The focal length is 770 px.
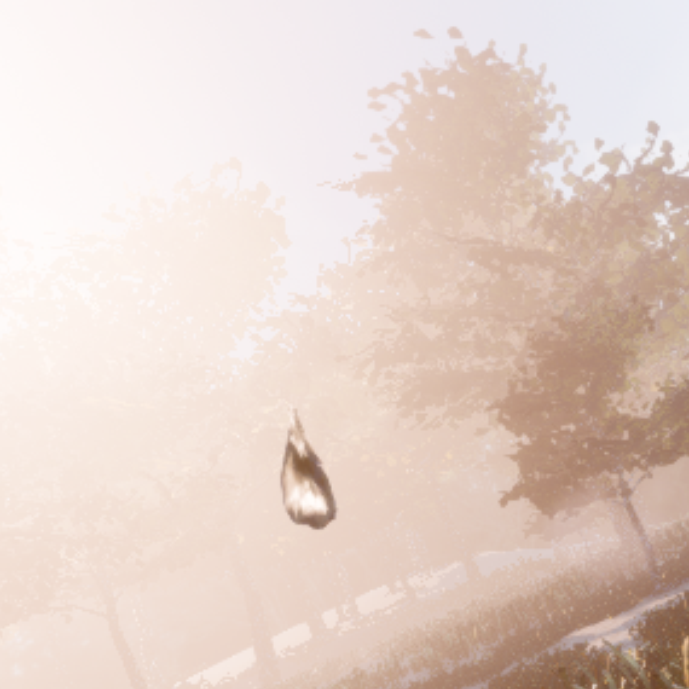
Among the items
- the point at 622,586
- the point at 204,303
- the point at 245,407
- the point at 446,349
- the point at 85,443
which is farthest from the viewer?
the point at 204,303

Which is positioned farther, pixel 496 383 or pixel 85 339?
pixel 85 339

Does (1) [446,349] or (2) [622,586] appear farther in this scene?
(1) [446,349]

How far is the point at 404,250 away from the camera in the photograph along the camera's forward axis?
43049 millimetres

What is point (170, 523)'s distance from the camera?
49.2 metres

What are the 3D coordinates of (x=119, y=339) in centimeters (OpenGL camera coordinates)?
(-1450, -14, -5488)

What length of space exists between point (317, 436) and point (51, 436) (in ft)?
53.7

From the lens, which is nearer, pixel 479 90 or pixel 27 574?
pixel 479 90

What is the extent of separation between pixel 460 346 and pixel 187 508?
73.6 feet

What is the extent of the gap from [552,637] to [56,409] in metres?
31.8

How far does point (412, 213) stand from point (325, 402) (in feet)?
47.7

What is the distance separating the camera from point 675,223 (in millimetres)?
38846

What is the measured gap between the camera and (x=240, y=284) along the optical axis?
6303 cm

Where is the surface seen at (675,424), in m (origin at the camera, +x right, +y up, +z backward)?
(9.73, -2.34, -21.40)

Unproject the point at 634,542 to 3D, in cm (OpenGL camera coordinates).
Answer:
(1509, -1029, -3740)

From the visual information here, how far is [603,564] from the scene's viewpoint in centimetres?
3611

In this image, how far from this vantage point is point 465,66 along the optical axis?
3850 centimetres

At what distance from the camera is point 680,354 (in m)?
41.1

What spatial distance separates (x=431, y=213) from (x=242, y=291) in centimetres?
2351

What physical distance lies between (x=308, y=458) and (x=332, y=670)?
50.3 metres

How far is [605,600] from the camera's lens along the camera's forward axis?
22641mm

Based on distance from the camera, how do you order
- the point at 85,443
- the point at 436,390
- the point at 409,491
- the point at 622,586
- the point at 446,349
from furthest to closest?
the point at 409,491
the point at 85,443
the point at 446,349
the point at 436,390
the point at 622,586

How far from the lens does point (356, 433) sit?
5783 centimetres
